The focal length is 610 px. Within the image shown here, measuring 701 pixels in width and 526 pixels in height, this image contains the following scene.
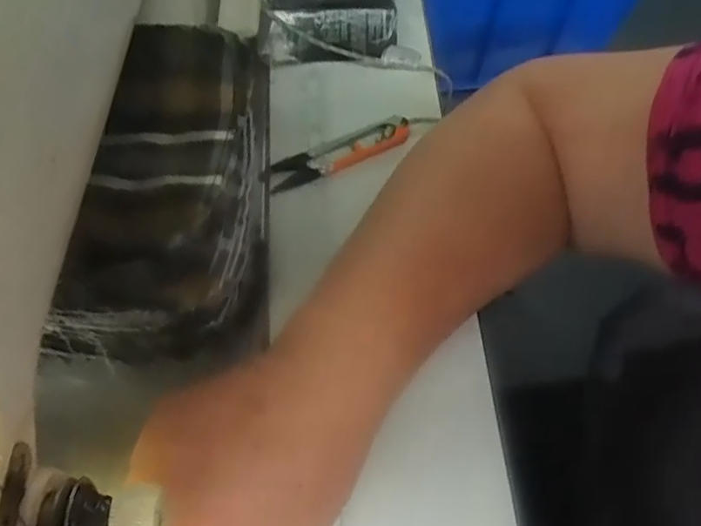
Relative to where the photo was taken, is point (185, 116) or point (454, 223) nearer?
point (185, 116)

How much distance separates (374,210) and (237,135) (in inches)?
3.18

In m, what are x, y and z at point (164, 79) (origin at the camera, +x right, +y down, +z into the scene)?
(-0.083, -0.082, 0.274)

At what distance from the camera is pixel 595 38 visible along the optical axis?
2.487ft

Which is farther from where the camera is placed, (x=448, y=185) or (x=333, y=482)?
(x=448, y=185)

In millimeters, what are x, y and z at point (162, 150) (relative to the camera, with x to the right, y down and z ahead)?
(-81, -49, 266)

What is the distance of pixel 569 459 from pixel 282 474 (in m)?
0.29

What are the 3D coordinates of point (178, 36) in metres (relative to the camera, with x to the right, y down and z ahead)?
(-0.080, -0.105, 0.285)

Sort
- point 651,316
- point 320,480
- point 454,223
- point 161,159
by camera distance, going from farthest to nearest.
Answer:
1. point 651,316
2. point 454,223
3. point 161,159
4. point 320,480

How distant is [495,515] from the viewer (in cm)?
29.8

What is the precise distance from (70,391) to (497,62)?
62.3cm

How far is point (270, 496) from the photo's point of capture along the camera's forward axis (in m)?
0.22

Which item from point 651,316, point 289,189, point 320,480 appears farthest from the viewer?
point 651,316

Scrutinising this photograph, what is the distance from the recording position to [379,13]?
0.43 m

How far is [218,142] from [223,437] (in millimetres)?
123

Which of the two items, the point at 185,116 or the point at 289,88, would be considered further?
the point at 289,88

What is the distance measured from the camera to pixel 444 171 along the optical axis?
12.43 inches

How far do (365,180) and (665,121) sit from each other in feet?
0.59

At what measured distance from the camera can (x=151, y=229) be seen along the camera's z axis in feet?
0.79

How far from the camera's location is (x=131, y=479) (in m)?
0.21

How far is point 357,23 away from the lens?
0.43 metres

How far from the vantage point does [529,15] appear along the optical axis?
65.4 centimetres

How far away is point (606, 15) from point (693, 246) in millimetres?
542
